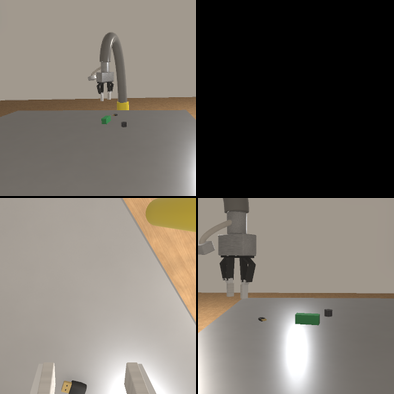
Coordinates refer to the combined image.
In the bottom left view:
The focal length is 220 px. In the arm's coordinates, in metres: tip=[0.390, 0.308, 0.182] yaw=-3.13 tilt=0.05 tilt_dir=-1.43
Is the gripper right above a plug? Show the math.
Plug: at (73, 387)
Going straight down, the gripper lands at: (85, 318)
Error right in the picture ≈ -0.012 m
Error up in the picture ≈ -0.080 m
Picture right, in the arm's axes = (cos(yaw), sin(yaw)) = (cos(-3.13), sin(-3.13)) = (-1.000, -0.012)
Picture up, in the arm's axes = (-sin(yaw), cos(yaw)) = (0.012, -1.000)
Move = error right · picture right + error up · picture up = -0.012 · (-1.000, -0.012) + (-0.080) · (0.012, -1.000) = (0.011, 0.080) m
New position = tip + move = (0.390, 0.308) + (0.011, 0.080) = (0.401, 0.388) m
Length of the move = √(0.011² + 0.080²) = 0.081 m
Lined up (within 0.02 m)? 0.081 ≥ 0.02, so no
